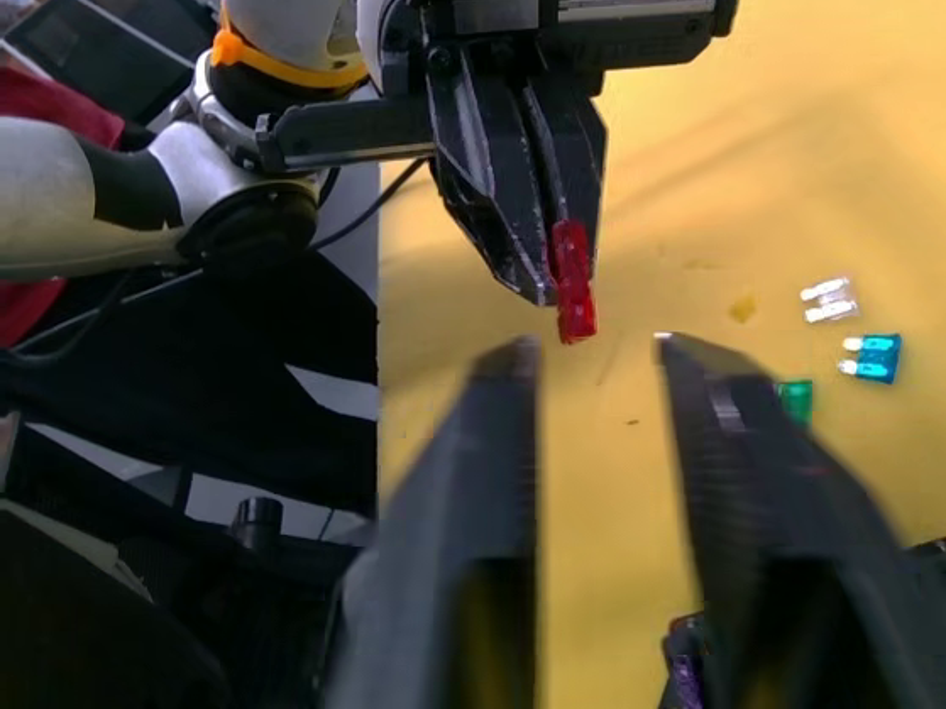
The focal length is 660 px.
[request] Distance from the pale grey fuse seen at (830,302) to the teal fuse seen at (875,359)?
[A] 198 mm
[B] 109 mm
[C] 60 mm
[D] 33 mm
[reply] [D] 33 mm
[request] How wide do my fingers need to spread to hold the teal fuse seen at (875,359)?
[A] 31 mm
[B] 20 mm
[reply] [B] 20 mm
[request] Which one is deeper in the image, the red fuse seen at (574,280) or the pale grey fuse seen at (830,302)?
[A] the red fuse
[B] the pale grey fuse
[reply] [B] the pale grey fuse
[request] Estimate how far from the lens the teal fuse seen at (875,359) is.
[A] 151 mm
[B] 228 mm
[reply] [B] 228 mm
